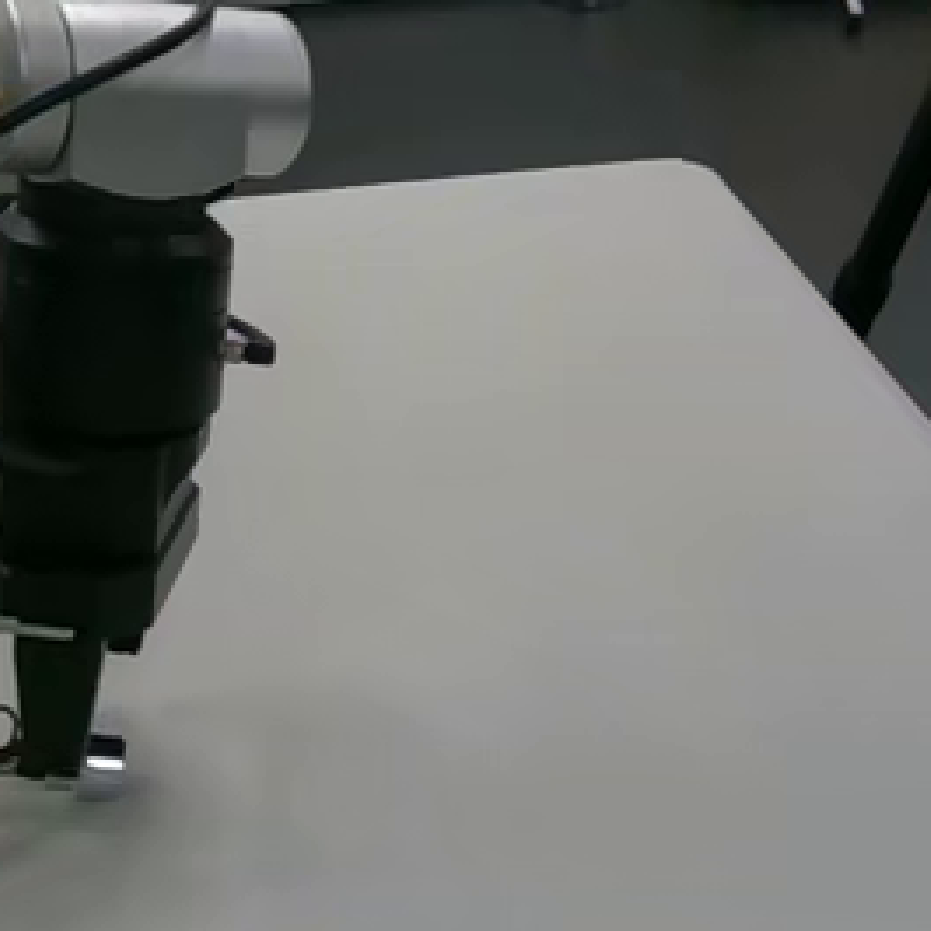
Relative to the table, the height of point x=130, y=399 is 17.5 centimetres.
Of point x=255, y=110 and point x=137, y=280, point x=255, y=110 is higher.
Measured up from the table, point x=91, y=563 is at 11.8 centimetres.
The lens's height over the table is 38.6 centimetres.
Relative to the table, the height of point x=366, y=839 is 0.0 centimetres.
